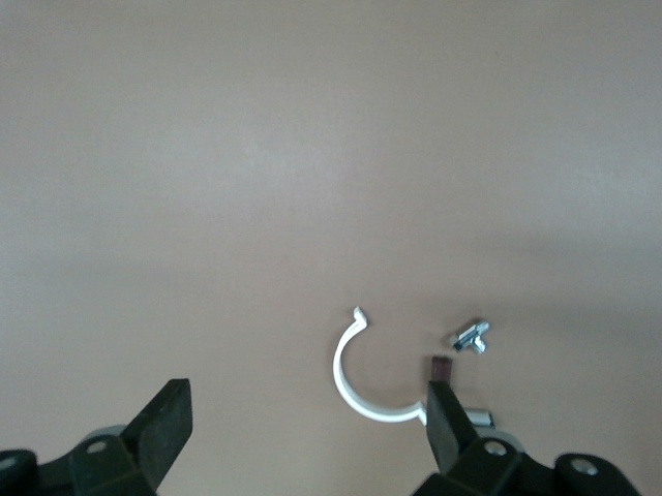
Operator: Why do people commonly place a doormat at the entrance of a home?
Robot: A doormat allows people to wipe dirt and moisture from their shoes before entering.
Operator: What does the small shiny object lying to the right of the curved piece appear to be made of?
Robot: It appears to be made of metal.
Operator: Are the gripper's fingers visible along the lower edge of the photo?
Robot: Yes, they are.
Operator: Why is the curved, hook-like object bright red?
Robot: The curved, hook-like object is white, not red.
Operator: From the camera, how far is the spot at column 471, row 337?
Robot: roughly 57.2 centimeters
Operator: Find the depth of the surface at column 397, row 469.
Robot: roughly 63.4 centimeters
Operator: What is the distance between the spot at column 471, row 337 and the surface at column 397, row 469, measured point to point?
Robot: roughly 25.2 centimeters
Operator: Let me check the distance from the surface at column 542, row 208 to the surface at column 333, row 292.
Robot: roughly 32.0 centimeters
